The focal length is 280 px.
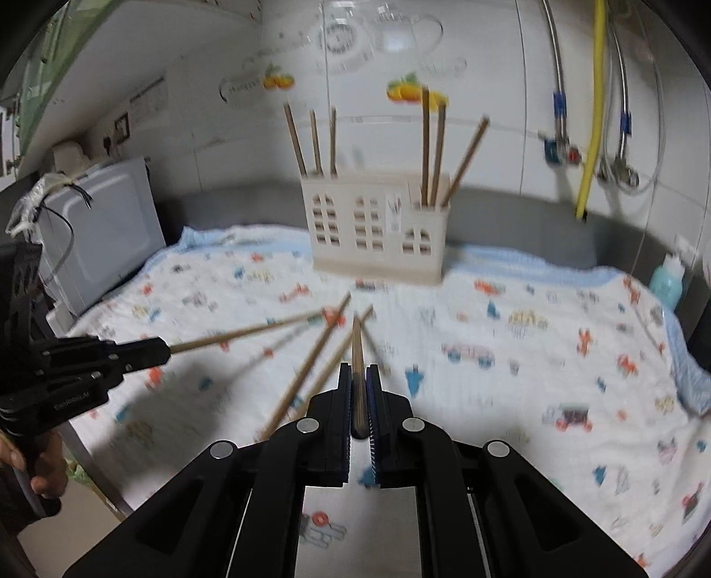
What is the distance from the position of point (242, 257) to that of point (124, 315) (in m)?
0.245

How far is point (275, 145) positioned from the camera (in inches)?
18.18

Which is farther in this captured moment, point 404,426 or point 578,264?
point 578,264

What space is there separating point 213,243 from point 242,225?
0.078m

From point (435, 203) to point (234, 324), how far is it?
0.946 feet

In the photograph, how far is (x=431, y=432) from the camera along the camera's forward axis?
0.073m

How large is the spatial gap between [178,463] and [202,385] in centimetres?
8.9

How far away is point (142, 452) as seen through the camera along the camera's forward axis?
162mm

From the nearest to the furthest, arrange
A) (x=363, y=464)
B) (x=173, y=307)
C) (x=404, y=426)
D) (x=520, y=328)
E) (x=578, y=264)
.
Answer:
(x=404, y=426) < (x=363, y=464) < (x=520, y=328) < (x=173, y=307) < (x=578, y=264)

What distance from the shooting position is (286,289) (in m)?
0.377

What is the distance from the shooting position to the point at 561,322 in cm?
28.2

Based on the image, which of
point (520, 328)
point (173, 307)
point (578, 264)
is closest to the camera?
point (520, 328)

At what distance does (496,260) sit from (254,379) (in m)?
0.402

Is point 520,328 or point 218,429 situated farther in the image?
point 520,328

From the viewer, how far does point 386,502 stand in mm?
146

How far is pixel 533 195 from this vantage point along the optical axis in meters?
0.390

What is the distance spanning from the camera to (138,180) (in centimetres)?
44.2

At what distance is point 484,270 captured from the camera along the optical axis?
1.301 ft

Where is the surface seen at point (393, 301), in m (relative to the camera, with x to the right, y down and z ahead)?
(0.047, 0.015, 0.341)

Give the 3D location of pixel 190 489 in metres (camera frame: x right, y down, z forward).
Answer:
(-0.042, 0.050, 0.047)

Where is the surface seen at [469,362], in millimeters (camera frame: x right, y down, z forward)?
(112, 71, 249)

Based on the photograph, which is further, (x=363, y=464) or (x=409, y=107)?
(x=409, y=107)

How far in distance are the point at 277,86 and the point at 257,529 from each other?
0.566 meters
